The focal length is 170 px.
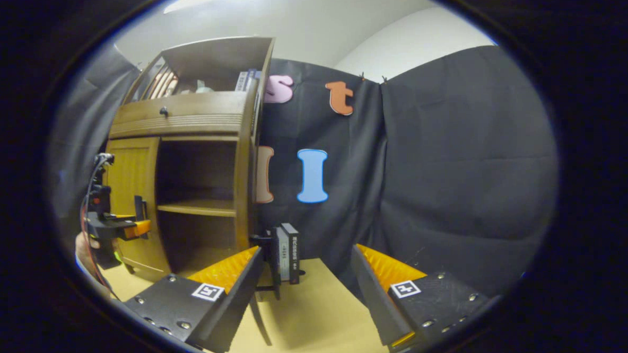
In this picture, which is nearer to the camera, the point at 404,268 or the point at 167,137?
the point at 404,268

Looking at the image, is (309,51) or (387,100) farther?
(309,51)

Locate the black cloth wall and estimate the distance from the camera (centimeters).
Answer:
[442, 169], 61.0 centimeters

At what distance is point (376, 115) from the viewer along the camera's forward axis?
3.136 ft

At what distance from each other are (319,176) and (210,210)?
557 mm

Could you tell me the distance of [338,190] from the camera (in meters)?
0.867

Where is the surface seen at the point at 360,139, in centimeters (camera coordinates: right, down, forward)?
(26.3, -23.9, 91.5)

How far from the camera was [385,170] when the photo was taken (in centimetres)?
94.3

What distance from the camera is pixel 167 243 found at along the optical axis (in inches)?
20.78

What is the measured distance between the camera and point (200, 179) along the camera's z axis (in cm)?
65.3

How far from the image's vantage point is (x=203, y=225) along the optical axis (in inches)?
25.72

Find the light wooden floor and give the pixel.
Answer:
(315, 323)

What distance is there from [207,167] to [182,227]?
1.173 ft

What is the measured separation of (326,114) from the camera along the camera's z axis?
88.2 centimetres

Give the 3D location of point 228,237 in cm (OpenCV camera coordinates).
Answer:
(-41.0, 33.5, 70.4)

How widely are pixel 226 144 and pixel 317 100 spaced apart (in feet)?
2.085

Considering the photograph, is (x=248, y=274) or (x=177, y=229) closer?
(x=248, y=274)

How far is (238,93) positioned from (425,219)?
0.915 m

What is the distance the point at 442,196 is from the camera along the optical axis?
23.25 inches
